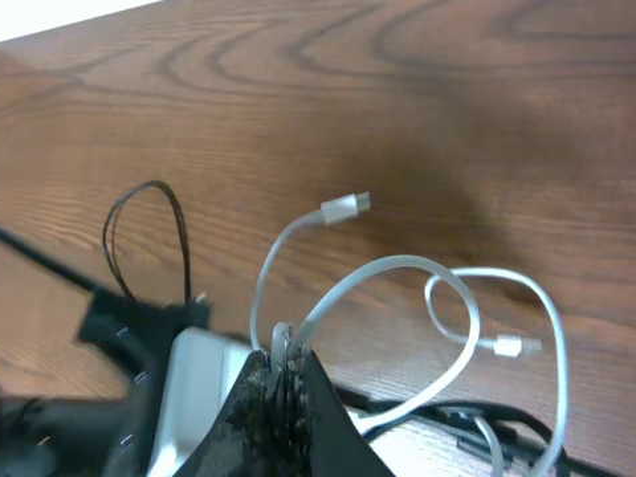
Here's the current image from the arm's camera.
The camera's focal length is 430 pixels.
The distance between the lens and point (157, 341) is 13 cm.
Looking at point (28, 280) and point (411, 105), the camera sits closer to point (411, 105).
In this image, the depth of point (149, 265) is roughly 50 cm.
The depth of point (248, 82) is 48 cm.
